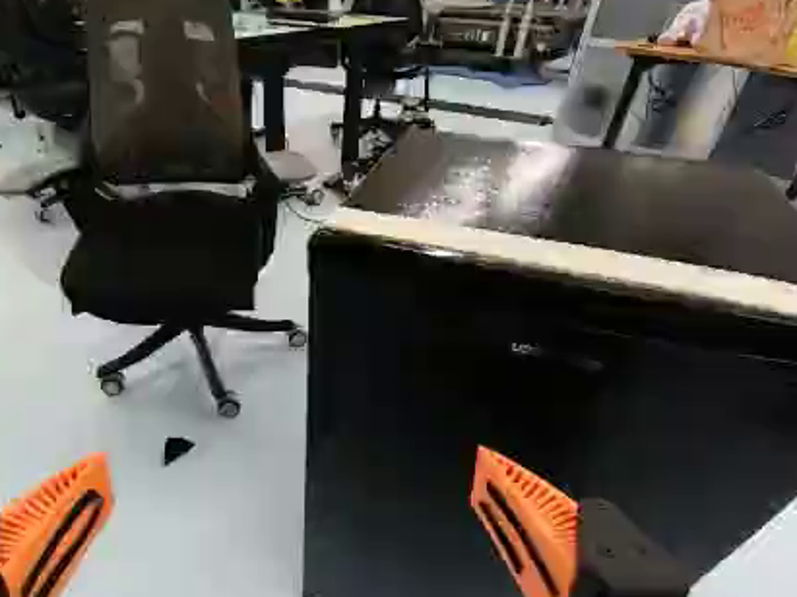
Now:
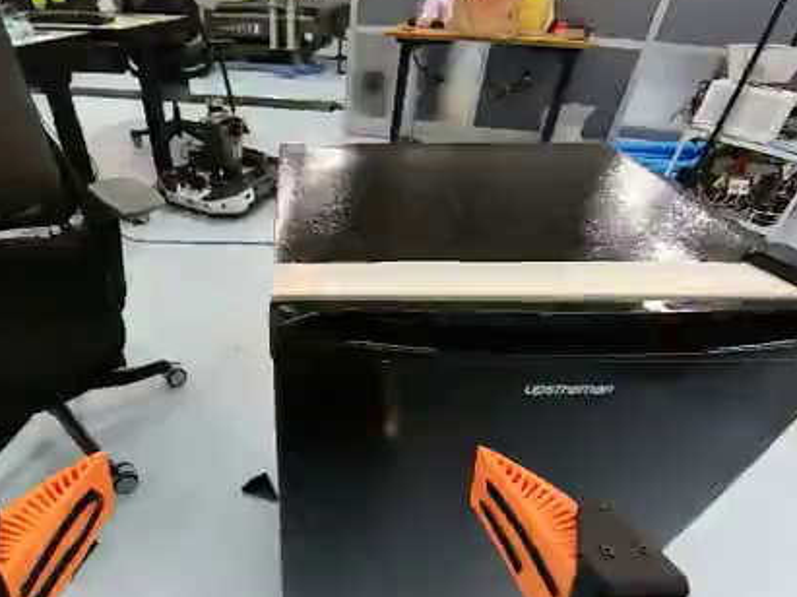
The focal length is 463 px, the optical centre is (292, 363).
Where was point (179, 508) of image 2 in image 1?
[266, 443]
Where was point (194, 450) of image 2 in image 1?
[294, 402]
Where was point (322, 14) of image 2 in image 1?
[561, 25]
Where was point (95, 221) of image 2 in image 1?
[262, 187]
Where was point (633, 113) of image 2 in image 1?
out of view
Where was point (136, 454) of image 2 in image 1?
[245, 388]
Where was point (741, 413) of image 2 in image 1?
[766, 443]
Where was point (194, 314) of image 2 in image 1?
hidden
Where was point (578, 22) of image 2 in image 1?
out of view
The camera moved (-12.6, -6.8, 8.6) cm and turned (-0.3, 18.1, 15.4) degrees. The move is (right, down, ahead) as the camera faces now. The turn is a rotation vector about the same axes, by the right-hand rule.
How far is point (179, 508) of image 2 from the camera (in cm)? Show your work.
Match in image 1: (266, 443)
Lens distortion: small
Corrected for the turn = (266, 443) rotated by (0.3, -18.1, -15.4) degrees = (138, 470)
Parallax in x = 138 - 179 = -41 px
Pixels from centre = 138 - 292 = -154 px
Depth = (focal length * move right - pixels from centre * move ahead) / parallax = (463 * (-12.6) - (-154) * 8.6) / (-41) = (-5833.8 - (-1324.4)) / (-41) = -4509.4 / (-41) = 110.0 cm
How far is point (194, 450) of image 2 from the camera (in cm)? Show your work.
Match in image 1: (294, 402)
Lens distortion: small
Corrected for the turn = (294, 402) rotated by (0.3, -18.1, -15.4) degrees = (156, 420)
Parallax in x = 156 - 194 = -38 px
Pixels from centre = 156 - 292 = -136 px
Depth = (focal length * move right - pixels from centre * move ahead) / parallax = (463 * (-12.6) - (-136) * 8.6) / (-38) = (-5833.8 - (-1169.6)) / (-38) = -4664.2 / (-38) = 122.7 cm
